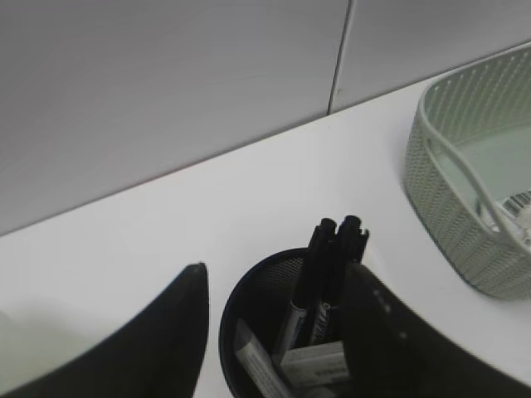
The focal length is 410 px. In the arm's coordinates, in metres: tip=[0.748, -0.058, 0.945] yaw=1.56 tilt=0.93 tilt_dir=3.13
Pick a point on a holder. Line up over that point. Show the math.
Holder: at (250, 308)
Where the gripper would land: (271, 356)
Offset right in the image ≈ -0.010 m
Offset up in the image ≈ 0.020 m
Image right, in the arm's axes = (cos(yaw), sin(yaw)) = (cos(1.56), sin(1.56)) = (0.011, 1.000)
Image up, in the arm's axes = (-sin(yaw), cos(yaw)) = (-1.000, 0.011)
Move = offset right * image right + offset up * image up = -0.010 * (0.011, 1.000) + 0.020 * (-1.000, 0.011) = (-0.020, -0.010) m
Target = tip + move = (0.748, -0.058) + (-0.020, -0.010) = (0.728, -0.068) m
Distance to move = sqrt((-0.020)^2 + (-0.010)^2) = 0.022 m
Lined up before the move (within 0.02 m)? 0.022 >= 0.02, so no
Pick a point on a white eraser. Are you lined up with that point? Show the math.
White eraser: at (313, 361)
Where the gripper would land: (271, 356)
Offset right in the image ≈ 0.019 m
Offset up in the image ≈ -0.003 m
Image right, in the arm's axes = (cos(yaw), sin(yaw)) = (cos(1.56), sin(1.56)) = (0.011, 1.000)
Image up, in the arm's axes = (-sin(yaw), cos(yaw)) = (-1.000, 0.011)
Move = offset right * image right + offset up * image up = 0.019 * (0.011, 1.000) + (-0.003) * (-1.000, 0.011) = (0.003, 0.019) m
Target = tip + move = (0.748, -0.058) + (0.003, 0.019) = (0.751, -0.039) m
Distance to move = sqrt(0.003^2 + 0.019^2) = 0.019 m
Lined up (within 0.02 m)? 0.019 < 0.02, so yes
